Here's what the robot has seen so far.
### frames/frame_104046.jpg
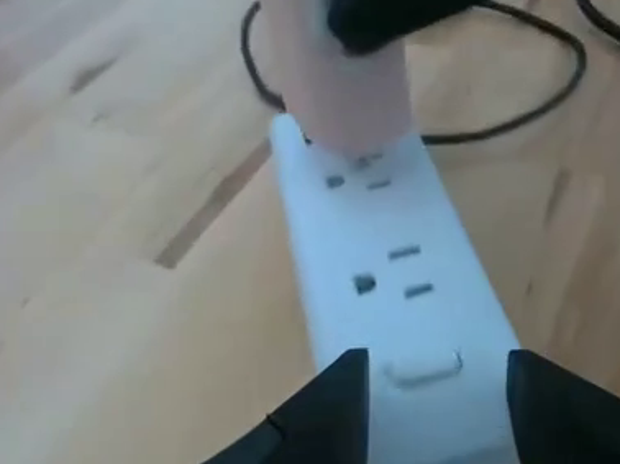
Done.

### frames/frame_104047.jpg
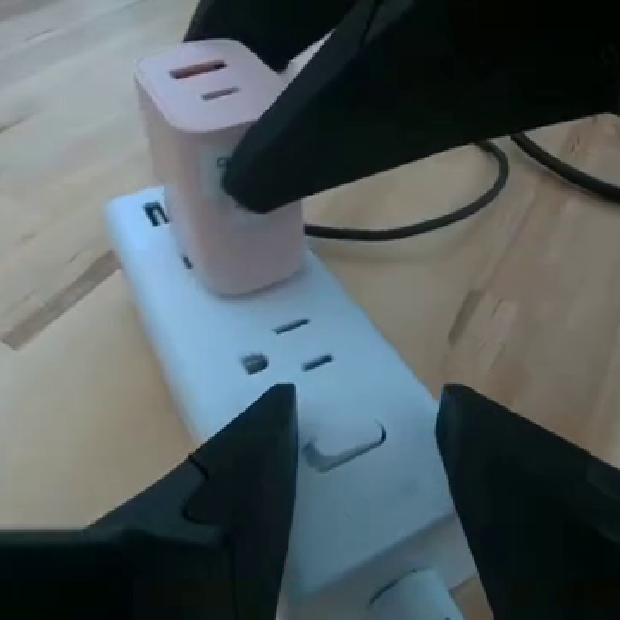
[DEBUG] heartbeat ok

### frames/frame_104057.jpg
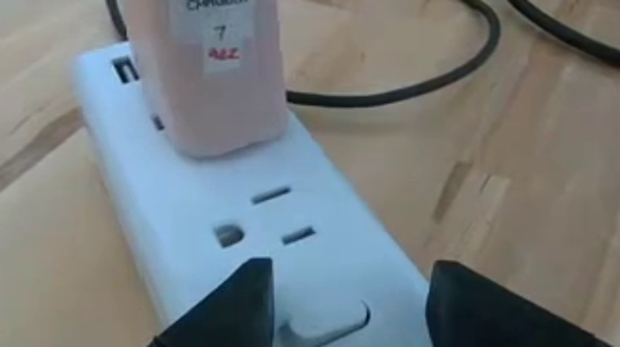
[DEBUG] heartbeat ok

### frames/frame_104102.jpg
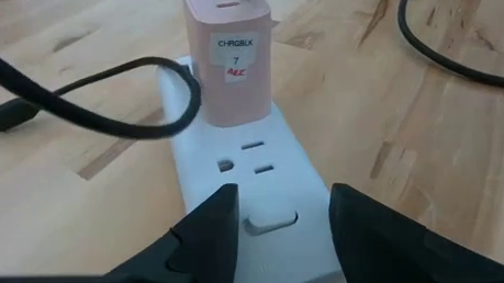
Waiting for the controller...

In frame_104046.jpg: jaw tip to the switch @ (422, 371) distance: 0.2in
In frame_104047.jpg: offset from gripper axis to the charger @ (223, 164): left: 1.2in; up: 1.8in
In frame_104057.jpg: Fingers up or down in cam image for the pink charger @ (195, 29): up
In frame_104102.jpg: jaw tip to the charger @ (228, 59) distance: 2.1in
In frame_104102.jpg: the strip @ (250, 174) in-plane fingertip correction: left: 0.4in; up: 0.1in
